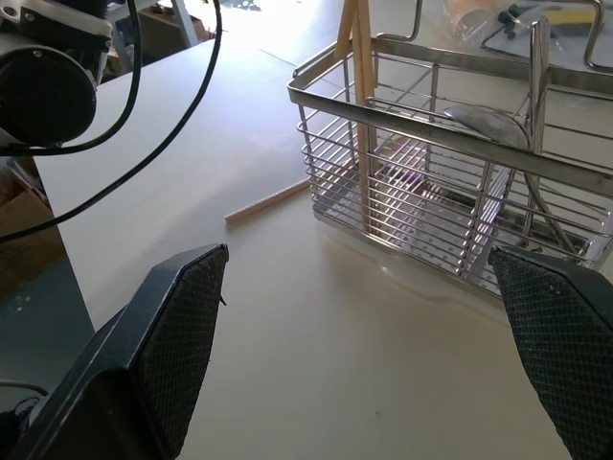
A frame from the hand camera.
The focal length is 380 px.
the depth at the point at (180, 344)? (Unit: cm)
about 7.0 centimetres
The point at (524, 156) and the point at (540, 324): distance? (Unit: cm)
about 12.2 centimetres
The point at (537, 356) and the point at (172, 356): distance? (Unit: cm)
about 7.4 centimetres
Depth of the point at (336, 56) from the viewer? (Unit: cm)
about 28.3 centimetres
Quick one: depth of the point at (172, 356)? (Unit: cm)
about 6.6 centimetres
